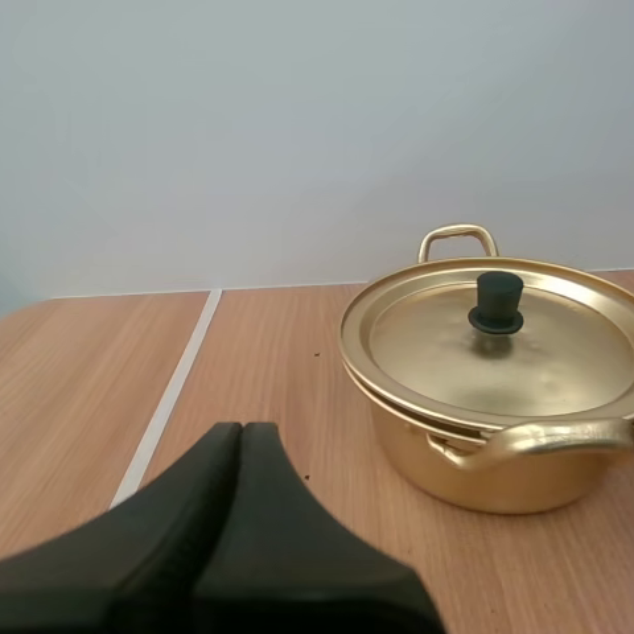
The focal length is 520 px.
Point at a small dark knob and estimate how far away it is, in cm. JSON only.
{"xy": [497, 316], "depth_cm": 26.4}
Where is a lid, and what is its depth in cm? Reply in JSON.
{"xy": [535, 340], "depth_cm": 25.9}
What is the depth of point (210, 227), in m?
0.478
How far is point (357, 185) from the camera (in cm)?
44.5
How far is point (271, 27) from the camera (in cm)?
38.6
